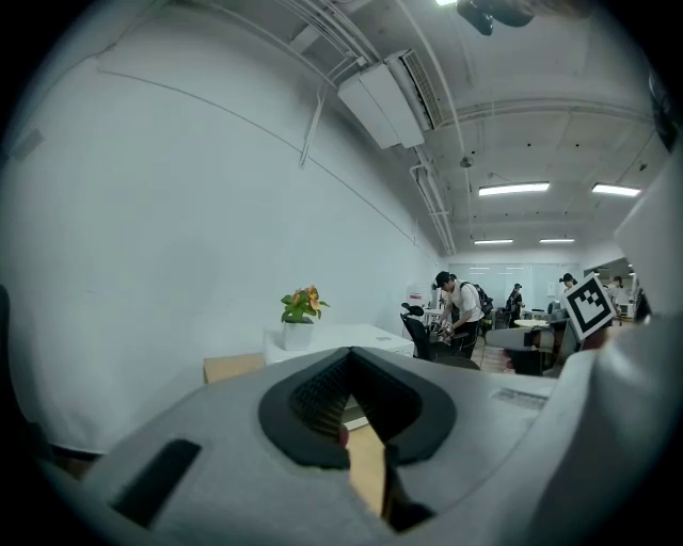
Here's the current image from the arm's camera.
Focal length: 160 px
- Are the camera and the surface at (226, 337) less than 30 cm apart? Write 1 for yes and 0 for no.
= 0
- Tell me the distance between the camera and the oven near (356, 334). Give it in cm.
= 50
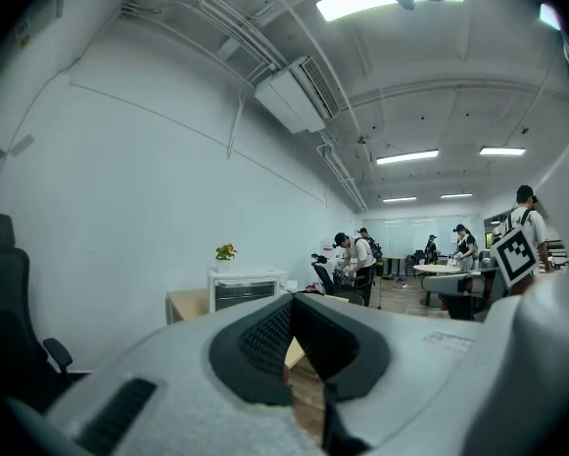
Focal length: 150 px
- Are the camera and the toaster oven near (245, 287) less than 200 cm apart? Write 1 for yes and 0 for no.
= 1
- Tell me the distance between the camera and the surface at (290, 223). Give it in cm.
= 219
